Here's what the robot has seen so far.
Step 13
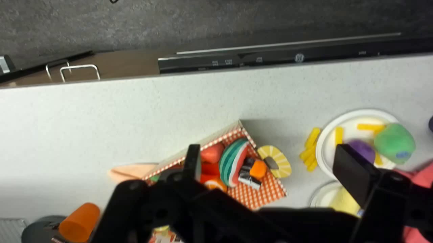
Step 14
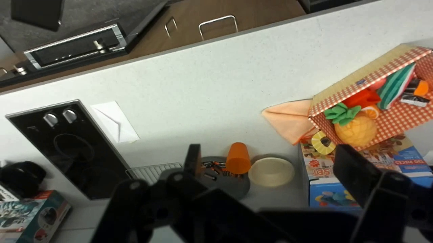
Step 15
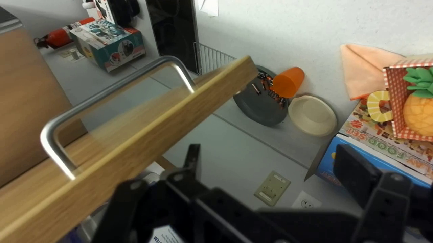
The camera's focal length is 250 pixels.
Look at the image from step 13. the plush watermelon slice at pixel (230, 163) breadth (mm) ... 50
